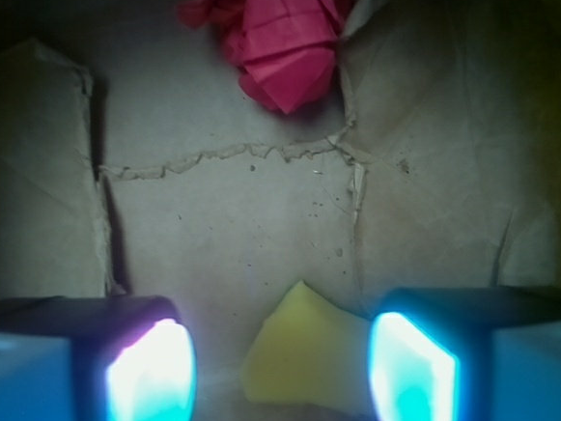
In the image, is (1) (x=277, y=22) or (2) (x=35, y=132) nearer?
(1) (x=277, y=22)

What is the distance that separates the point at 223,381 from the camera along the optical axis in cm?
14.1

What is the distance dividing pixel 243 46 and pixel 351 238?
0.281ft

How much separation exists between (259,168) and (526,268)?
0.112m

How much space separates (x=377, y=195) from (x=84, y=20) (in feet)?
0.479

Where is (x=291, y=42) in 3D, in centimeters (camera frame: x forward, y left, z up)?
(8.8, -0.3, 4.7)

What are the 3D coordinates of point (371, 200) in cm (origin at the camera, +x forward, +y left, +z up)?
(13.4, -3.8, 0.4)

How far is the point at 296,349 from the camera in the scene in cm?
14.1

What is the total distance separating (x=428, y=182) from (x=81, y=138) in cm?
14.6

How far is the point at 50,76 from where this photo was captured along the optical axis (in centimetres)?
12.1

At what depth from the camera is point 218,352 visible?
5.53 inches

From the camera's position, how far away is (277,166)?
0.445 feet

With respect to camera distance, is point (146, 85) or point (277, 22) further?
point (146, 85)

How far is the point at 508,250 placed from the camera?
0.124m

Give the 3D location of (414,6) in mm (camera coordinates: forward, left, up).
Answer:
(119, -52, 79)

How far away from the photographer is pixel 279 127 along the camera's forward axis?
0.133 m

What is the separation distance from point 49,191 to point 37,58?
5.5cm

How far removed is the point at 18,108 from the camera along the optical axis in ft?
0.411

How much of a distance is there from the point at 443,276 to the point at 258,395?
97mm

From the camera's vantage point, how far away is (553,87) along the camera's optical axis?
0.106 m
